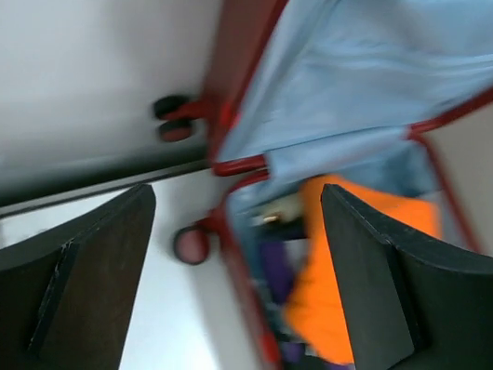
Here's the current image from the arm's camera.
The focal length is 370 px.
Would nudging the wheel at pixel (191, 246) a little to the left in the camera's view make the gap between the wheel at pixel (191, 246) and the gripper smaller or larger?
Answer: larger
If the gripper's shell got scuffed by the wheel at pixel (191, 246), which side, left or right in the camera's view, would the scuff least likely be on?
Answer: right
